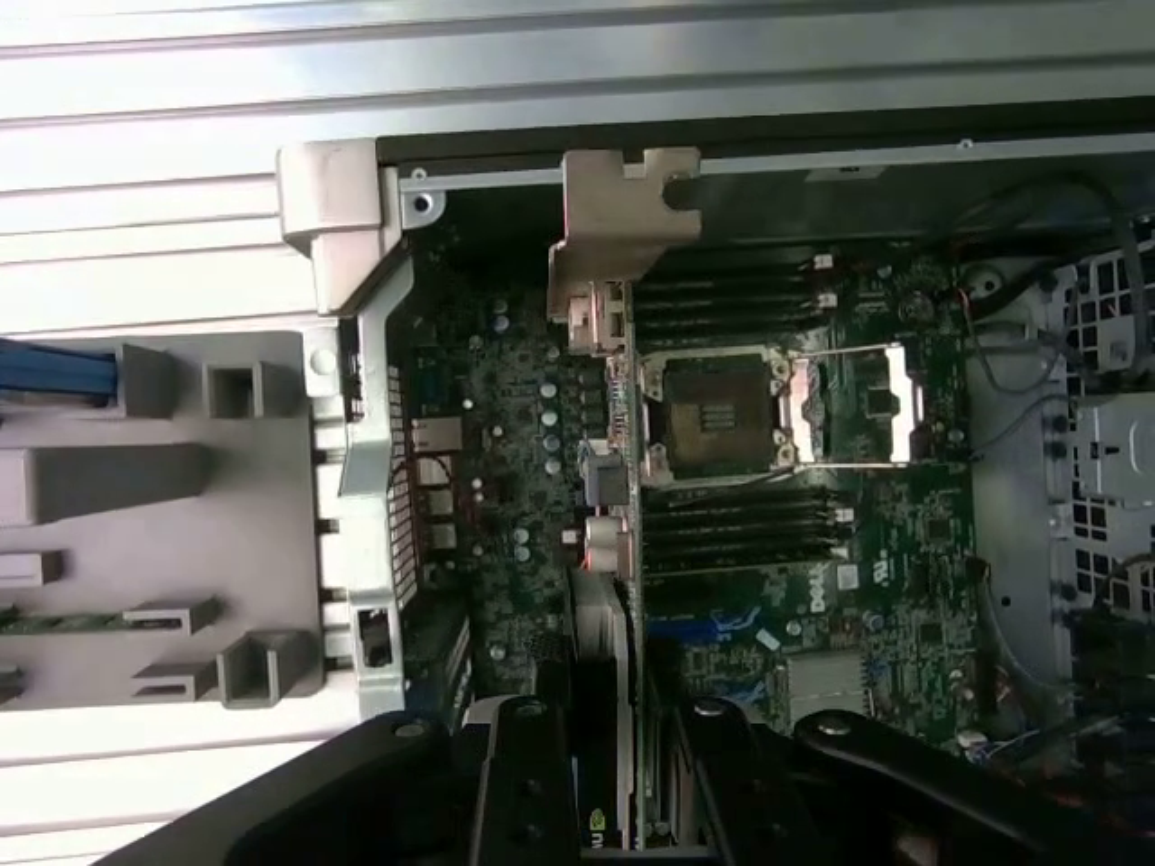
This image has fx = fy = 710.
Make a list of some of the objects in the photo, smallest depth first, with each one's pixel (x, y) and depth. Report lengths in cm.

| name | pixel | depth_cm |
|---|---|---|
| blue plastic part | [76, 374] | 32.9 |
| blue plastic part | [719, 628] | 38.6 |
| blue plastic part | [757, 693] | 39.1 |
| green computer motherboard | [843, 580] | 39.5 |
| gray plastic tray | [246, 543] | 39.9 |

